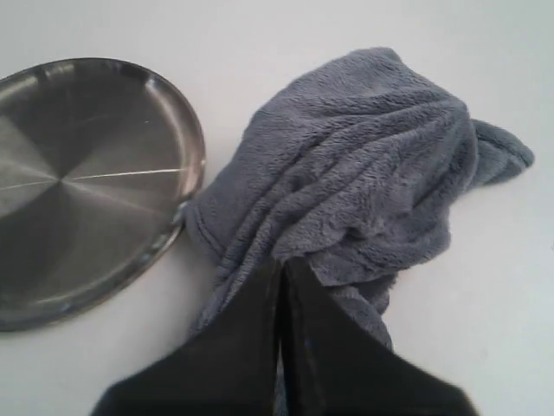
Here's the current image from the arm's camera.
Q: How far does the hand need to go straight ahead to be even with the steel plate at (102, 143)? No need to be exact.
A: 11 in
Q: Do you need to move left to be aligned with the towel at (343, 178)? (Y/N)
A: N
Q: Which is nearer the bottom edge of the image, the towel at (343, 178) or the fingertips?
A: The fingertips
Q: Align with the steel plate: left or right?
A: Left
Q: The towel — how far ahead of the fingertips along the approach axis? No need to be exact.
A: 5 in
